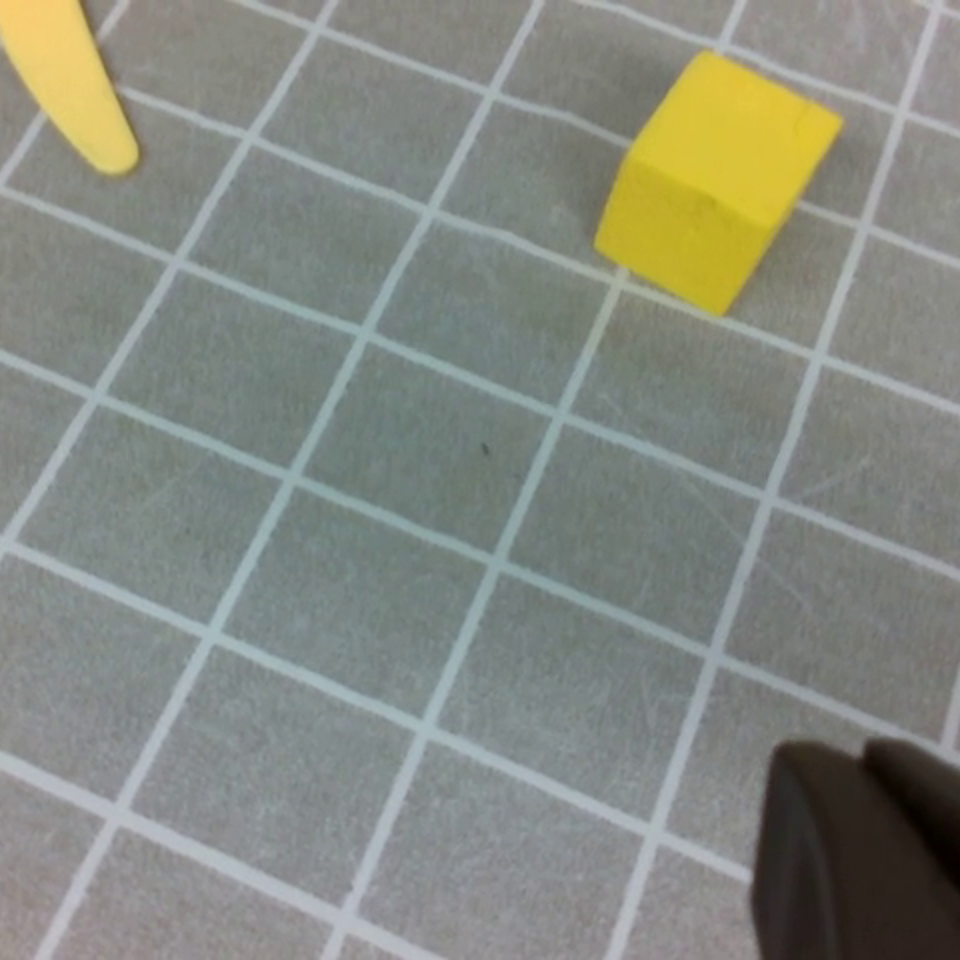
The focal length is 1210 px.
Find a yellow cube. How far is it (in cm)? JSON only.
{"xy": [719, 169], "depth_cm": 25.8}
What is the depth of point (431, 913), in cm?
23.1
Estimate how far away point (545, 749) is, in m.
0.244
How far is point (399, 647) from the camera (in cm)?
25.1
